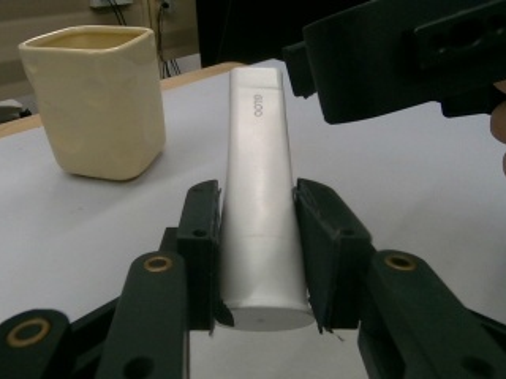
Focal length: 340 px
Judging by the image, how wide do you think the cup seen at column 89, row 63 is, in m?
0.095m.
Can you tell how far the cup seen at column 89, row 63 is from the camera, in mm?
230mm.
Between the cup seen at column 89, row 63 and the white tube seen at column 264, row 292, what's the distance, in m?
0.212m.
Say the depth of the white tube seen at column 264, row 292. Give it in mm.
75mm.
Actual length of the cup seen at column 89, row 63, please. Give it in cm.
13.3cm.
